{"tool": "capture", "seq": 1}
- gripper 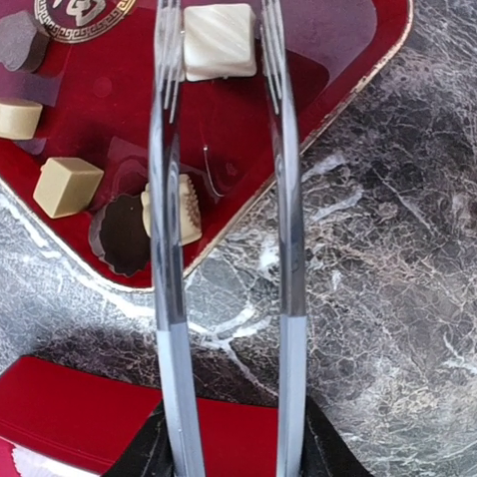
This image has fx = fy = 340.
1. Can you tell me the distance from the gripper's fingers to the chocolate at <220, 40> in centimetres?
12 cm
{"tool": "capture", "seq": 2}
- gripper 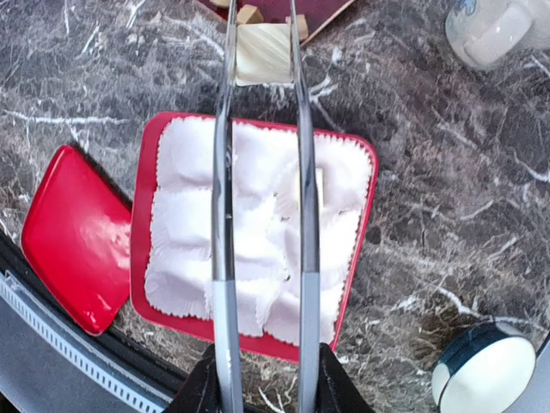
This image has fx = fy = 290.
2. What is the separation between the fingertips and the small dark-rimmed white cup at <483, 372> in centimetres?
24 cm
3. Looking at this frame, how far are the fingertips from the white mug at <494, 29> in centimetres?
26 cm
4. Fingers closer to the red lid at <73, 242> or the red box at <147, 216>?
The red box
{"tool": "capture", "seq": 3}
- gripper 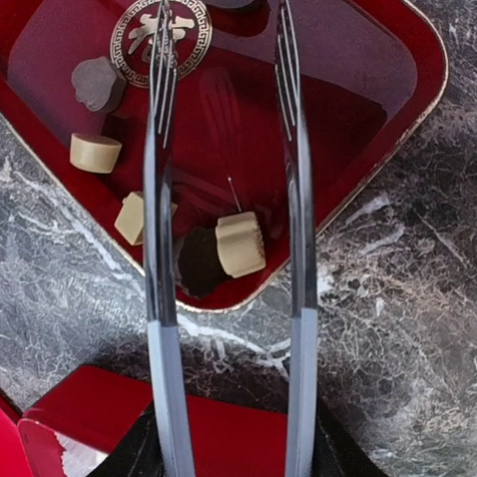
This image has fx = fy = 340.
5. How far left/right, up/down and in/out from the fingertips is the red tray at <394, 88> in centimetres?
7 cm right, 9 cm up, 9 cm forward
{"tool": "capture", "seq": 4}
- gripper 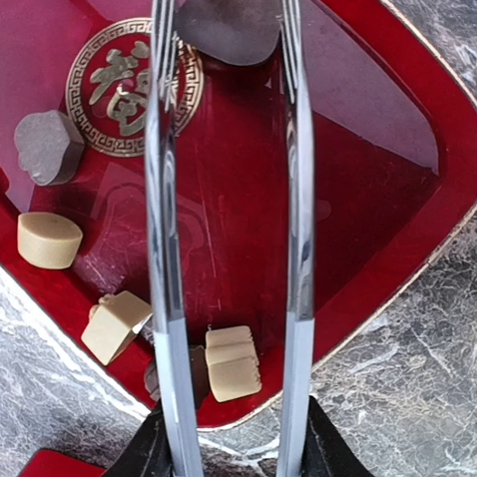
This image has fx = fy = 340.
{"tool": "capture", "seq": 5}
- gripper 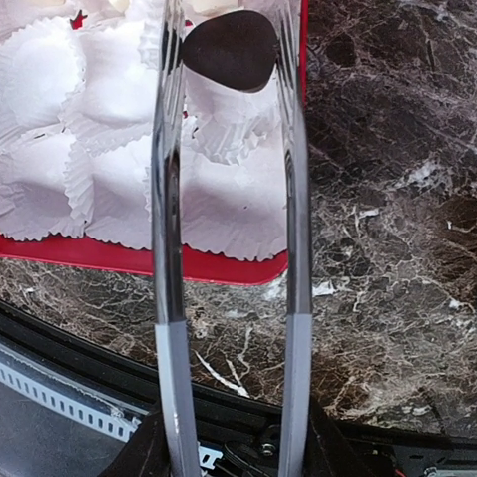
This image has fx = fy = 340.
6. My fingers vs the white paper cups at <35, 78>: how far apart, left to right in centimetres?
12 cm left
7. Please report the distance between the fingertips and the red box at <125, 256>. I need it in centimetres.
9 cm
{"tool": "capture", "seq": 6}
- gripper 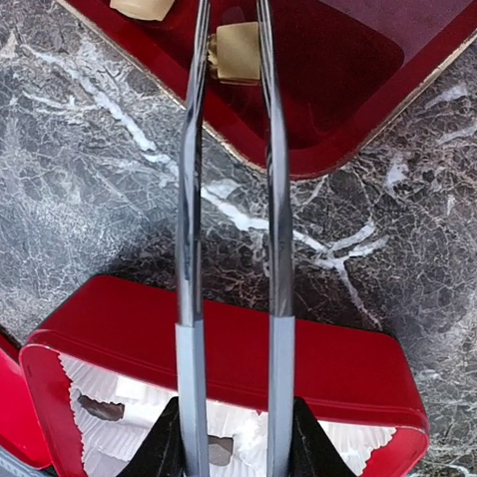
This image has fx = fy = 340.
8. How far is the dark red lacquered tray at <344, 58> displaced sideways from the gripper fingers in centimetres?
4 cm right
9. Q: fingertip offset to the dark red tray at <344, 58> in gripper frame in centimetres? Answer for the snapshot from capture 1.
4 cm right, 10 cm up, 7 cm forward
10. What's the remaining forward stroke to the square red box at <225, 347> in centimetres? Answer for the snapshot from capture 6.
4 cm
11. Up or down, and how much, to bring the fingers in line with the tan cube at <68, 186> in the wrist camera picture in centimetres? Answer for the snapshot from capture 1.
6 cm up
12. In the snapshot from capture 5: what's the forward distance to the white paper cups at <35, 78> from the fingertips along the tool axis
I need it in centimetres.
13 cm
